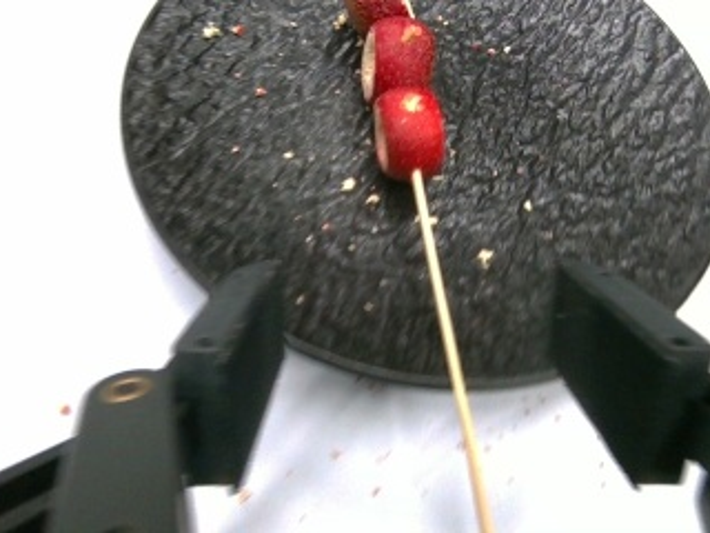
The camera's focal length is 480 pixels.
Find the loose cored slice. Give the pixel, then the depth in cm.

I can't answer that: there isn't a loose cored slice in the photo.

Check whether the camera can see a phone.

No

the depth at the spot at pixel [322, 169] in cm?

Its depth is about 16.2 centimetres.

In the actual world, the skewer at [444, 334] is how far from the spot at pixel [509, 507] in cm?

Roughly 5.4 centimetres.

